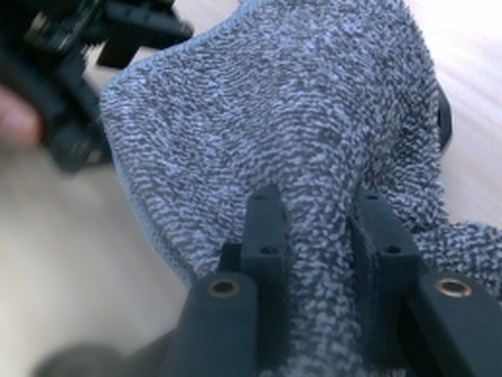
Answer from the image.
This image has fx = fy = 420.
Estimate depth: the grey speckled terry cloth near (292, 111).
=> about 10.2 cm
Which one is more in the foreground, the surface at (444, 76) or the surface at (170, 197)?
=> the surface at (170, 197)
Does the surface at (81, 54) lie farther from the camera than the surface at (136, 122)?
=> yep
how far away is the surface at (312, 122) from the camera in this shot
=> about 10.0 cm
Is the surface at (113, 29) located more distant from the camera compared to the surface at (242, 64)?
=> yep
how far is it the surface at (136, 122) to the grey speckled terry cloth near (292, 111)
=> about 3.8 cm
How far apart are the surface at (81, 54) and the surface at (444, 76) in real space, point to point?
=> about 20.7 cm
